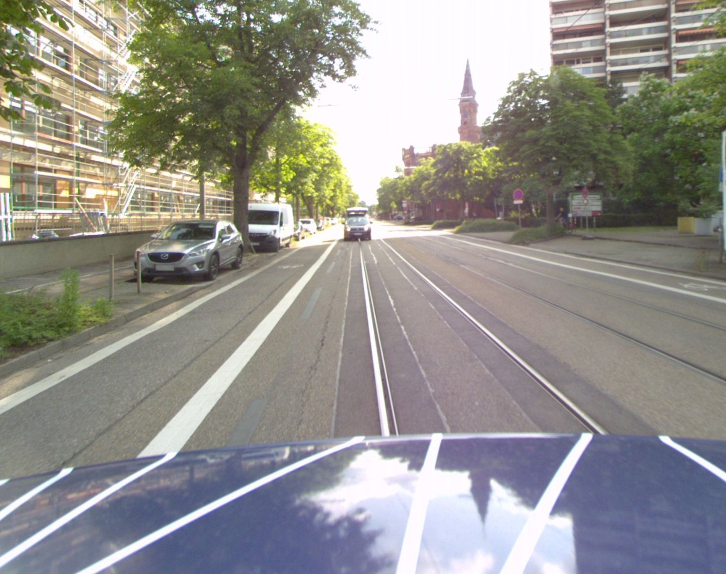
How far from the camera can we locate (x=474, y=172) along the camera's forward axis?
1906 inches

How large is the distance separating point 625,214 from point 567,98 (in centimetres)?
1454

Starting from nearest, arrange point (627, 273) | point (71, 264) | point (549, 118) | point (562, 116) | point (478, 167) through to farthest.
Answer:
point (627, 273) → point (71, 264) → point (562, 116) → point (549, 118) → point (478, 167)

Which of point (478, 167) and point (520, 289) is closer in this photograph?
point (520, 289)

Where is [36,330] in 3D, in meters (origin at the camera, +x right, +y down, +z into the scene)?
(-4.31, 0.50, 7.08)

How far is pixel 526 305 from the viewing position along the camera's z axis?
7822 millimetres

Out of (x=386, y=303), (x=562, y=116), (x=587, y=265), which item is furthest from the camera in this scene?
(x=562, y=116)

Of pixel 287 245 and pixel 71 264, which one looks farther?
pixel 287 245

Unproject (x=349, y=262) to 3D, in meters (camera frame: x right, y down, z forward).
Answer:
(-0.31, -0.93, 16.65)

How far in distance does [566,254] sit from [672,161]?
20.2m

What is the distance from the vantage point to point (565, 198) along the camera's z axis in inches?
1535

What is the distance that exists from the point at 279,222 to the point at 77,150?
15922 mm

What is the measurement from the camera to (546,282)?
9917mm

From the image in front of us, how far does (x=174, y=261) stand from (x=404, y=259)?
26.3 ft

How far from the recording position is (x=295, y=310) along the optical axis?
8664 millimetres

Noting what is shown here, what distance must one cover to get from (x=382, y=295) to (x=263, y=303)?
242cm

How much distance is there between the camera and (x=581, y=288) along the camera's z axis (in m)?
8.78

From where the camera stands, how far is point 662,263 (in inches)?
467

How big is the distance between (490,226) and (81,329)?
104ft

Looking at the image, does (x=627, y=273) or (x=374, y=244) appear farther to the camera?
(x=374, y=244)

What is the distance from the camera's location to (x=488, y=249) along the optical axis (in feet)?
61.1

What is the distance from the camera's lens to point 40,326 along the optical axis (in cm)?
700

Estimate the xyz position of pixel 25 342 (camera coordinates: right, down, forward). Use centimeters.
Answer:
(-413, 61, 661)
